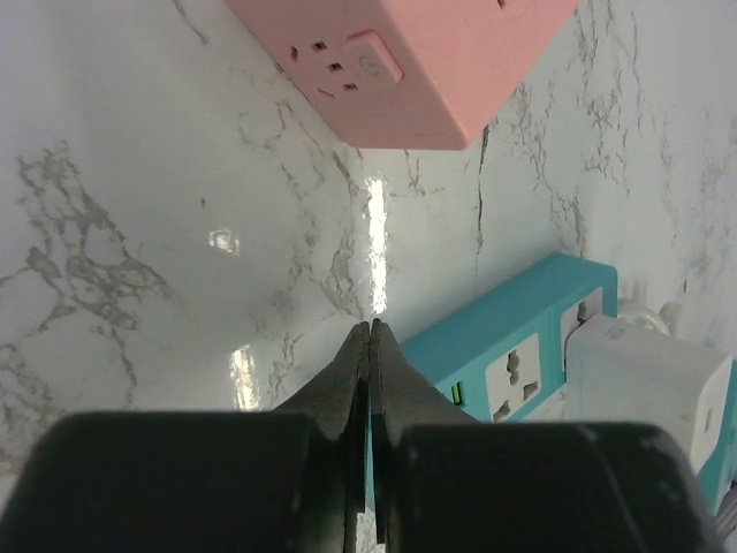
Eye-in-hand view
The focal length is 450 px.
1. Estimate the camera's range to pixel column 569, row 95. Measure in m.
Roughly 0.216m.
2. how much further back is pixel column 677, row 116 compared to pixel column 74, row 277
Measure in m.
Roughly 0.164m.
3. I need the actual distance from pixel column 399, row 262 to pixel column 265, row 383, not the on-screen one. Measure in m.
Roughly 0.068m.
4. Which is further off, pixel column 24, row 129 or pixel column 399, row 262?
Pixel column 399, row 262.
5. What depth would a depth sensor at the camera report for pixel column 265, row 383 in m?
Roughly 0.159m.
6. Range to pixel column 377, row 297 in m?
Roughly 0.179m.
